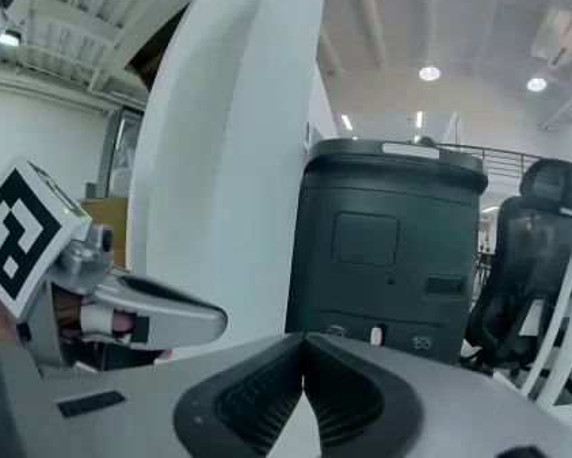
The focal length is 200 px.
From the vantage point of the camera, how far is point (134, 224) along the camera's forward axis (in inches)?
36.52

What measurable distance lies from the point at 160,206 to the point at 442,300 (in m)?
0.665

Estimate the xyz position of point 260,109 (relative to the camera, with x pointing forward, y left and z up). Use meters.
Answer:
(0.335, 0.047, 0.212)

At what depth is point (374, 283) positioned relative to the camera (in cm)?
45.9

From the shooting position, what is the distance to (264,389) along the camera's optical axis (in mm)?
73

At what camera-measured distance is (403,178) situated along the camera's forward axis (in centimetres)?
44.4

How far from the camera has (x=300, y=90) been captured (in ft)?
1.420

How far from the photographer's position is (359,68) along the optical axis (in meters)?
4.547

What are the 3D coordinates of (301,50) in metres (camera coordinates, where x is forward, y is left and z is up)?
(0.410, -0.030, 0.436)

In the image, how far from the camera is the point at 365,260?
0.468m

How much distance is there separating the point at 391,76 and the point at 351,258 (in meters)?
6.254

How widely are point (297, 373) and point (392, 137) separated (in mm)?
6447

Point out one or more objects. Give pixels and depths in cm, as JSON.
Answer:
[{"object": "machine", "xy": [386, 254], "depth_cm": 45.2}]

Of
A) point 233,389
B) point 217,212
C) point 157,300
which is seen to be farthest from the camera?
point 217,212

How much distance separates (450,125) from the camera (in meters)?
4.209

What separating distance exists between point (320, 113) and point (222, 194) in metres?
2.529

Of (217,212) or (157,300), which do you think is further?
(217,212)

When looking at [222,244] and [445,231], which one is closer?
[222,244]
